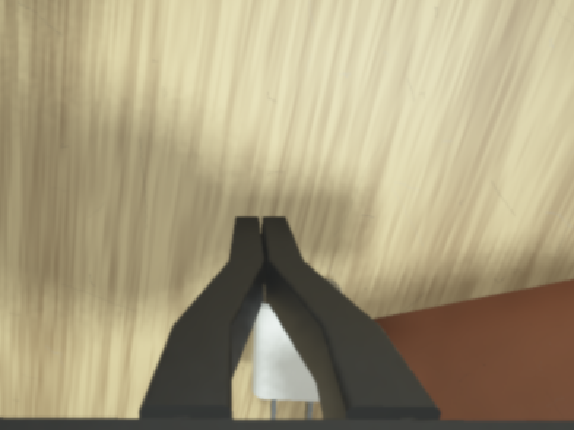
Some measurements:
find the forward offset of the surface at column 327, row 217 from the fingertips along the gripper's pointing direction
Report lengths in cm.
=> Roughly 0.6 centimeters ahead of the tips.
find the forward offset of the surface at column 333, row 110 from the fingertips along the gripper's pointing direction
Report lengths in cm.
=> Roughly 0.7 centimeters ahead of the tips.
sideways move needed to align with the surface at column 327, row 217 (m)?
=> 0.022 meters right, more or less.
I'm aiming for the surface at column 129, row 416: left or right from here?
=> That's left.
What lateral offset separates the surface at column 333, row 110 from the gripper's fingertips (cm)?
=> Just about 2.1 centimeters right.
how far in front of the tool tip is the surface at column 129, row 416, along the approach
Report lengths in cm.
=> 0.6 centimeters.
